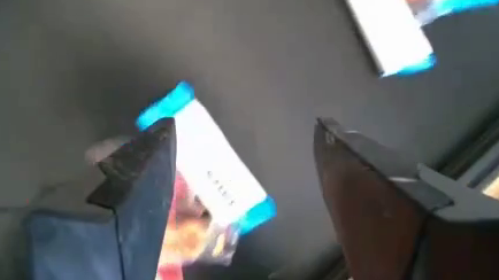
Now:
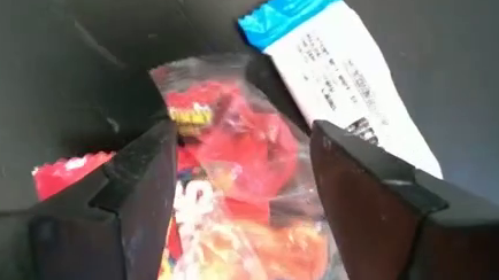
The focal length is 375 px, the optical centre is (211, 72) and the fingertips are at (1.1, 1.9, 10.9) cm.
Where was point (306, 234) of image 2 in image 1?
[192, 231]
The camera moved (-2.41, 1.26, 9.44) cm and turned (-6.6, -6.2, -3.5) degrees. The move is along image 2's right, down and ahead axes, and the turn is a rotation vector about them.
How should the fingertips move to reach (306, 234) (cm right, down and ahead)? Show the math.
In image 1: (192, 231)
Lens distortion: small
Corrected for the turn = (192, 231) rotated by (6.6, 6.2, 3.5) degrees = (225, 182)
Parallax in x = 225 - 306 = -81 px
Pixels from centre = 225 - 211 = 14 px
Depth = (focal length * move right - pixels from centre * move ahead) / parallax = (375 * (-2.41) - 14 * 9.44) / (-81) = (-903.75 - 132.16) / (-81) = -1035.91 / (-81) = 12.8 cm
Right of the camera = (x - centre x) * depth / focal length = (306 - 211) * 12.8 / 375 = 3.2 cm
Down from the camera = (y - centre y) * depth / focal length = (234 - 72) * 12.8 / 375 = 5.5 cm
From the fingertips = (right, down, depth) - fingertips = (3.2, 5.5, 12.8) - (1.1, 1.9, 10.9) = (2.1, 3.6, 1.9) cm
Would closing now pinch that exact spot? no
